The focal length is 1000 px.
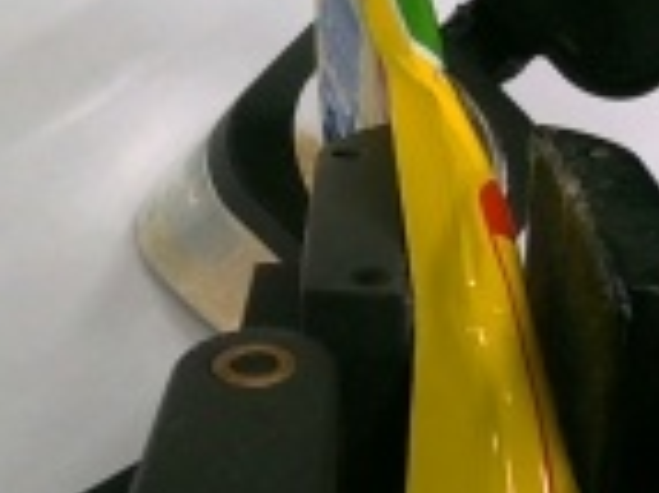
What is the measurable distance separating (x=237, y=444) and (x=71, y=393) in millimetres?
218

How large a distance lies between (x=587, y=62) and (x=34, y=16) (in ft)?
0.526

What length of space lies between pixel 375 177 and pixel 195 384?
1.55 inches

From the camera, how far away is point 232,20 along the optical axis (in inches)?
12.78

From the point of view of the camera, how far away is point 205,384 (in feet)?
0.244

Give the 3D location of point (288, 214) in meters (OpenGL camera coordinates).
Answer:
(-0.009, 0.007, -0.224)

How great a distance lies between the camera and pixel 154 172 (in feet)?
0.983

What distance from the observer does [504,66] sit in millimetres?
260

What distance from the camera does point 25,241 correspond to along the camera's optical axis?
0.913 ft

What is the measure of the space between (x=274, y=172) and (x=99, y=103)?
0.311ft

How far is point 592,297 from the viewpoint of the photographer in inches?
3.28

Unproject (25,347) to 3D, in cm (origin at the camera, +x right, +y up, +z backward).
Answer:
(-8.1, -2.7, -27.2)

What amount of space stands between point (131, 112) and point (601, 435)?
24.1cm

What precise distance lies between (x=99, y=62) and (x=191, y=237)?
7.0 centimetres

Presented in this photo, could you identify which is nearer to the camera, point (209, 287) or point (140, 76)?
point (209, 287)

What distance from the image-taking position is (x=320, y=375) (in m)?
0.075

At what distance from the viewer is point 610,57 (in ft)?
0.818

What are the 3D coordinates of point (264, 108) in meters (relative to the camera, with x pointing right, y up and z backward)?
(-0.014, 0.032, -0.229)

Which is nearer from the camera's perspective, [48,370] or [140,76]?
[48,370]

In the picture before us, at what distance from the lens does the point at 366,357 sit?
8.3cm
